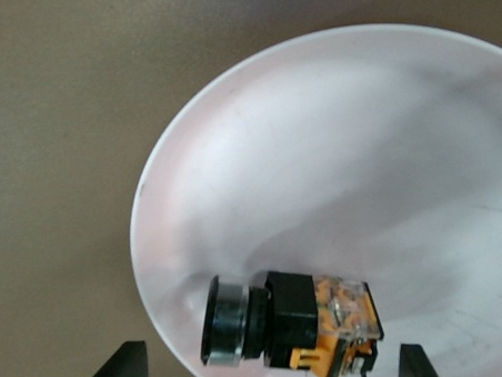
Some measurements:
Lateral offset direction of the round pale plate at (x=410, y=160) relative to the TCP: left or right? Use a full sentence. The round pale plate is positioned to the gripper's right.
Along the gripper's pointing direction, how far is the fingertip plane from the round pale plate? Use a full sentence. The axial distance from the jaws to the round pale plate is 0.6 centimetres.
Going by the picture from the wrist, should the gripper shift up or shift down to point at the round pale plate? Use a full sentence. Going by the hand-eye camera, the hand must shift toward the round pale plate up.
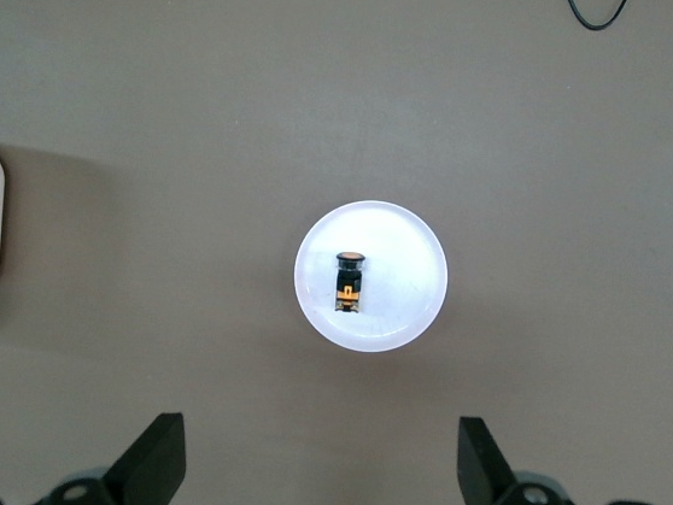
Lateral offset direction of the round pale plate at (x=405, y=265) relative to the TCP: left or right? Use a full sentence. The round pale plate at (x=405, y=265) is positioned to the gripper's right.
Along the gripper's pointing direction, how far is the fingertip plane from the round pale plate at (x=405, y=265)? Use a full sentence. The axial distance from the jaws to the round pale plate at (x=405, y=265) is 41.9 centimetres.
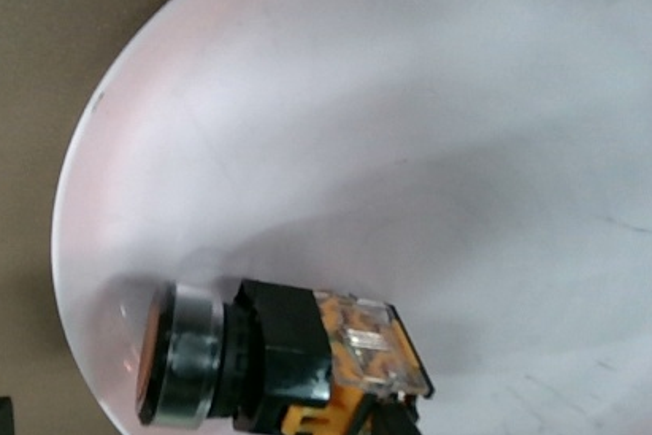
Lateral offset direction of the round pale plate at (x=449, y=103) relative to the TCP: left or right? Use a full sentence. The round pale plate is positioned to the gripper's right.
